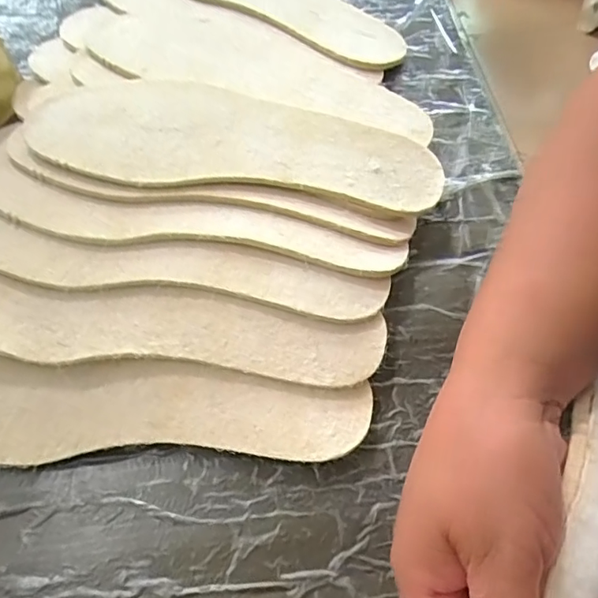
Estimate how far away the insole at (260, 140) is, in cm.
35.2
